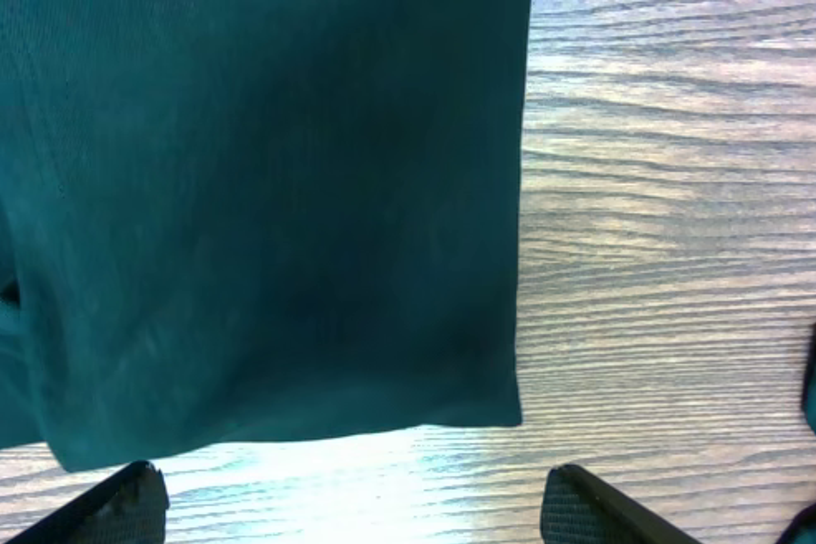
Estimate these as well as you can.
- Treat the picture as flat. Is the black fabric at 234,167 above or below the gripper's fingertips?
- In the picture, the black fabric at 234,167 is above the gripper's fingertips.
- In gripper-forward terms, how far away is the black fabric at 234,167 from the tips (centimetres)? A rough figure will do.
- Approx. 11 centimetres.
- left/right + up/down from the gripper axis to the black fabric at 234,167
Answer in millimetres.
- It's 41 millimetres to the left and 35 millimetres up.
